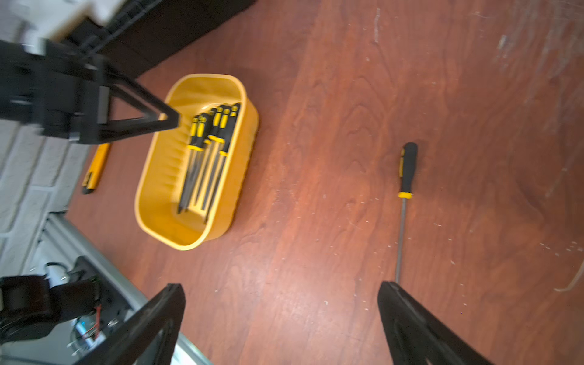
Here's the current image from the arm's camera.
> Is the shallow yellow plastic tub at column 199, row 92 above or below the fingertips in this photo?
Above
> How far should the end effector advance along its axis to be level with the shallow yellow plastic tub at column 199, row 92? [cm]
32.7 centimeters
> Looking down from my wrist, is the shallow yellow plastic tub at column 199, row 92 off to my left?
Yes
